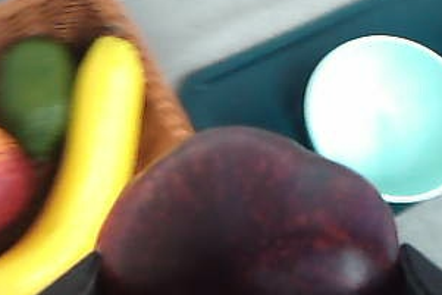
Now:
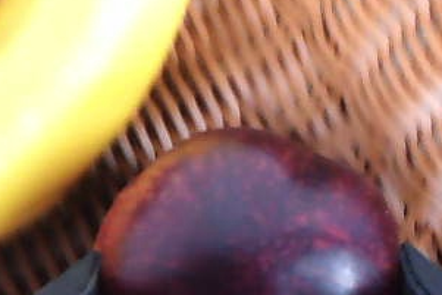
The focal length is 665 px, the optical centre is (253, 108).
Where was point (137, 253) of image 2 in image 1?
moved
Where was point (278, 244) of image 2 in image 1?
moved
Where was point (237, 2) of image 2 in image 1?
hidden
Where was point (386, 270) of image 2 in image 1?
on the gripper
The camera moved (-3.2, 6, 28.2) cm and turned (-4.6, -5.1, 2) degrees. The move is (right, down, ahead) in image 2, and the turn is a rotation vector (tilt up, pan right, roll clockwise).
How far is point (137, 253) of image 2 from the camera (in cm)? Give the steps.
Match in image 1: it moved, so can't triangulate
Estimated depth ≈ 10.7 cm
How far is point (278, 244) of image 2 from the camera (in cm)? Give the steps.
Match in image 1: it moved, so can't triangulate
Estimated depth ≈ 10.3 cm
